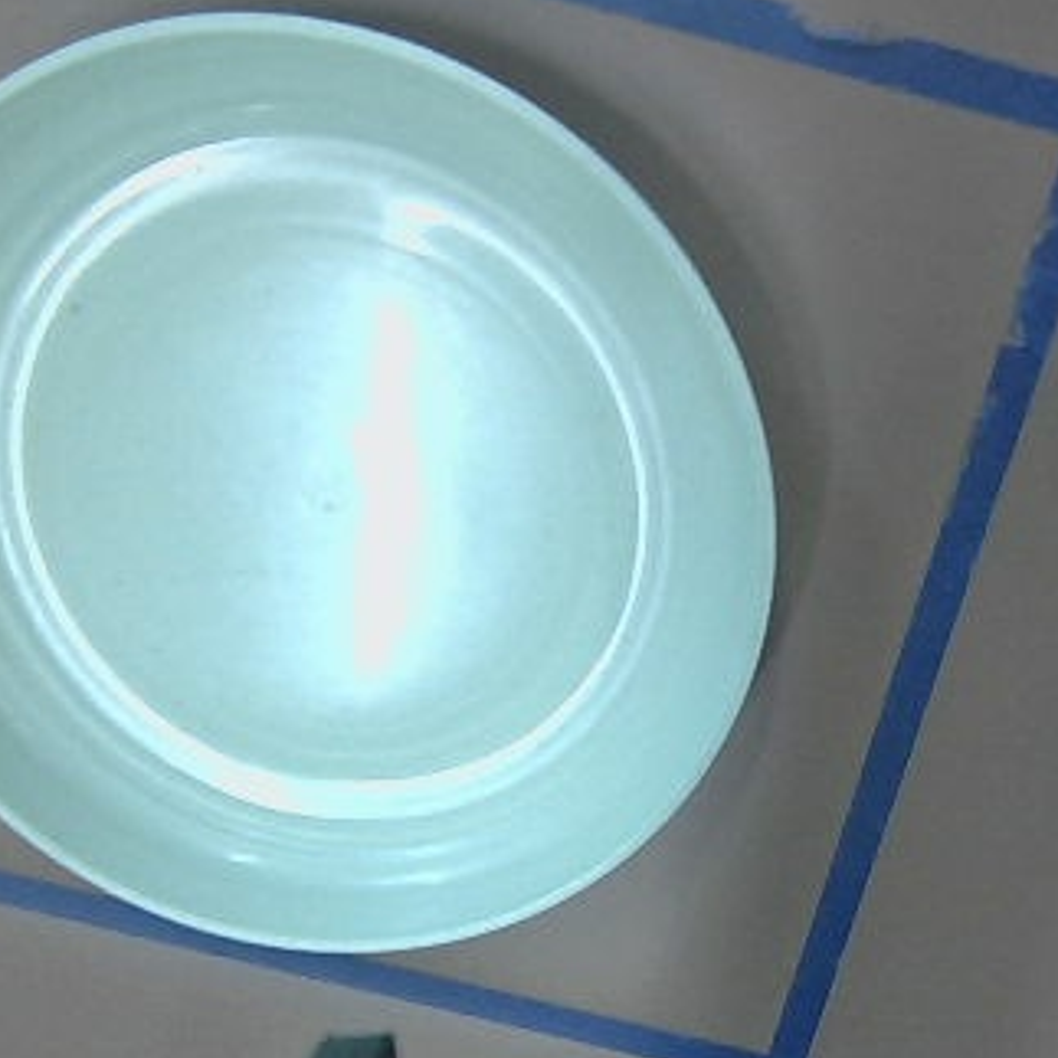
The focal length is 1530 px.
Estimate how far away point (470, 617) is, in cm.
34.1
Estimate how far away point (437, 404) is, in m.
0.323
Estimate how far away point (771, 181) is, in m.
0.306
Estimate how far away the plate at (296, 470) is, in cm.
32.7
